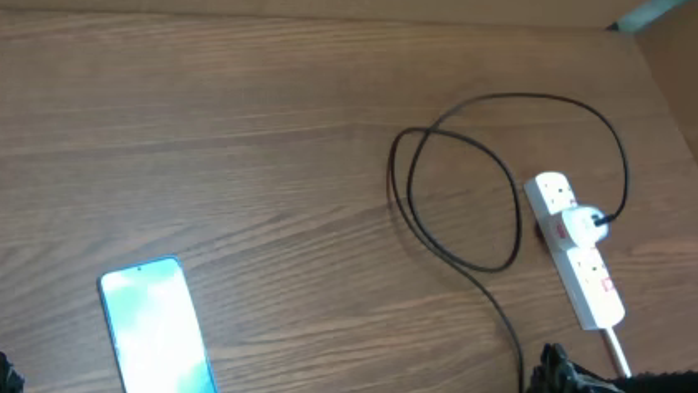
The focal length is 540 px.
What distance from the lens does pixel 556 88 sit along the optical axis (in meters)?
0.89

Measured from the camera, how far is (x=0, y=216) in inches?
17.49

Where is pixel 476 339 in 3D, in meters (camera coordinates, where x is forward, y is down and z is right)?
(0.641, 0.163, 0.144)

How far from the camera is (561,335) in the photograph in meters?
0.70

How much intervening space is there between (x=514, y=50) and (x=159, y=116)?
577 mm

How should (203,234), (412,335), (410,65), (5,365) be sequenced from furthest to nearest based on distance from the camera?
1. (410,65)
2. (412,335)
3. (203,234)
4. (5,365)

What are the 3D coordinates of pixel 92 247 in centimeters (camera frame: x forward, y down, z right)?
(47.2, 4.8, -23.7)

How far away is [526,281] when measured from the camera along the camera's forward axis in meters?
0.71

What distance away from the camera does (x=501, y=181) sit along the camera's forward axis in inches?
29.66

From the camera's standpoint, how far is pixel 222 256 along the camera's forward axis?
53.0 cm

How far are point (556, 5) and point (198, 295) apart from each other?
0.71 m

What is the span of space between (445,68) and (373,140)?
0.19 m

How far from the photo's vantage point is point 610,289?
0.73m

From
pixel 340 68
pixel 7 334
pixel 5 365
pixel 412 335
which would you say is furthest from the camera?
pixel 340 68

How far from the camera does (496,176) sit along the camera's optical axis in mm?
751

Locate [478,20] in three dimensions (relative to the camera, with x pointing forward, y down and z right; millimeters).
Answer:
(842, -267, 193)

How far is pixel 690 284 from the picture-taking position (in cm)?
86.0

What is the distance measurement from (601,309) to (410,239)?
0.27 m

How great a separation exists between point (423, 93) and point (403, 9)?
120 millimetres

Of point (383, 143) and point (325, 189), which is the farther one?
point (383, 143)

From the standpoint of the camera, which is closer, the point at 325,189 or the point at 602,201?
the point at 325,189

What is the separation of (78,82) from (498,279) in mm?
533

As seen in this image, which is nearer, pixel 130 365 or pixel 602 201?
pixel 130 365
